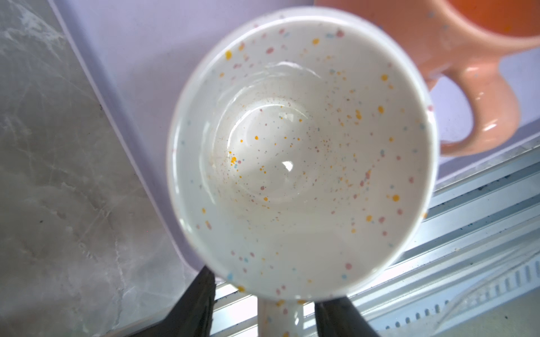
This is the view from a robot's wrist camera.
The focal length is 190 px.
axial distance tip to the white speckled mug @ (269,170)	62 millimetres
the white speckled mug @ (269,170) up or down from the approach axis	up
